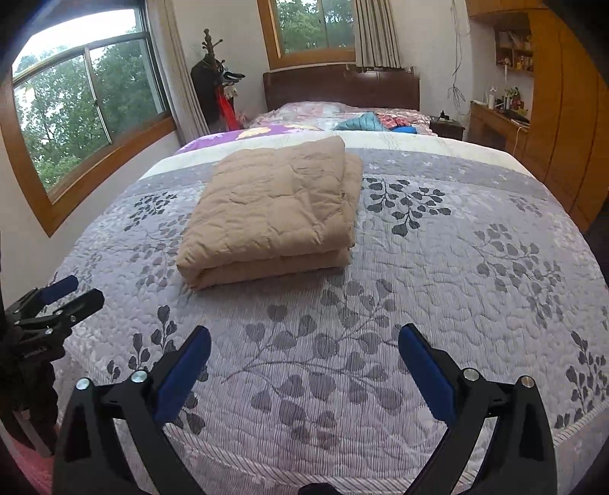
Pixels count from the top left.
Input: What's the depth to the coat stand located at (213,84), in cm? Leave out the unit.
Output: 173.1
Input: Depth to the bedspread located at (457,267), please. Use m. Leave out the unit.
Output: 0.262
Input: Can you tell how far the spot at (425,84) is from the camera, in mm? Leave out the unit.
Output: 1868
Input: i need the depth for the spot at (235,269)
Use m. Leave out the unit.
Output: 0.275
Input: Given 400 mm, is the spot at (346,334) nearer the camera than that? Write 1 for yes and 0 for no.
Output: 1
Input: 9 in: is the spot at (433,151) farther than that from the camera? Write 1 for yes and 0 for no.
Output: 1
